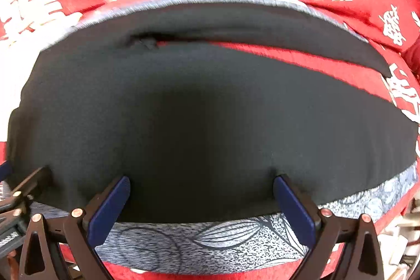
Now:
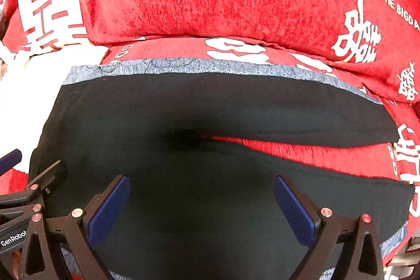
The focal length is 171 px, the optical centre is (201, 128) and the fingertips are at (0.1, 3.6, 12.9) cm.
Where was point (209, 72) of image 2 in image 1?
[174, 5]
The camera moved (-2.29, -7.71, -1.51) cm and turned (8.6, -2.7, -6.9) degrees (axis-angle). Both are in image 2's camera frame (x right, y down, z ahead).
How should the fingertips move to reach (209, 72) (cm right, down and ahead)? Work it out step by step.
Match in image 1: (174, 5)
Lens distortion: too large to triangulate
Estimated depth: about 25.1 cm
Right of the camera: about 1.2 cm
Down from the camera: about -8.5 cm
Offset = (right, down, depth) - fingertips = (1.2, -8.5, 25.1) - (0.1, 3.6, 12.9) = (1.1, -12.1, 12.2) cm
Would the fingertips close on that exact spot? no
